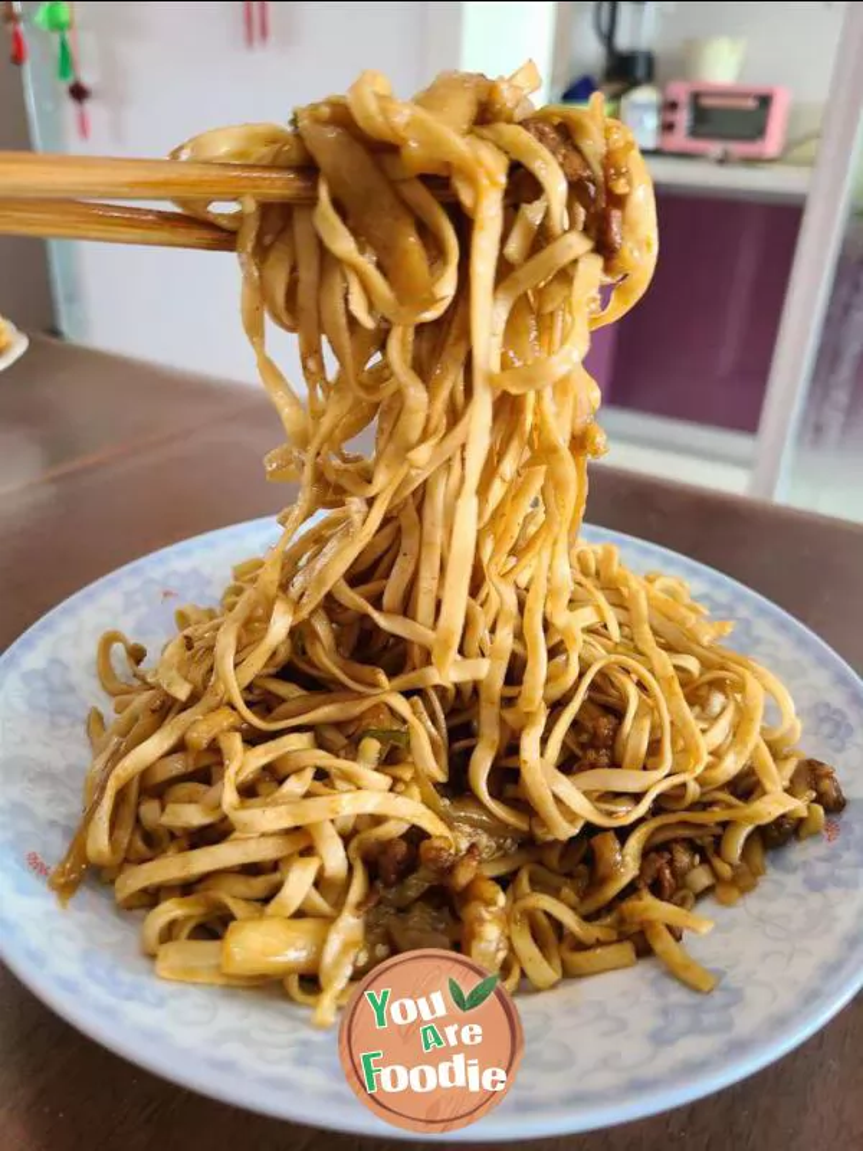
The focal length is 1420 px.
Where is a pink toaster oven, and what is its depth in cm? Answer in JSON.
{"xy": [724, 120], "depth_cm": 396.4}
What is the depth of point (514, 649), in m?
1.746
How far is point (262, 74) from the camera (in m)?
3.831
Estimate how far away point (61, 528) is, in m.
2.128
